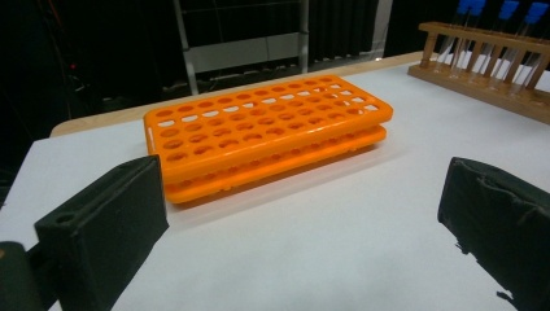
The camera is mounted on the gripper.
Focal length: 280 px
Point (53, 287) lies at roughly 2.3 inches from the camera.
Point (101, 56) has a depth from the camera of 65.6 inches.
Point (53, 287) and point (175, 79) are 91.0 inches apart.
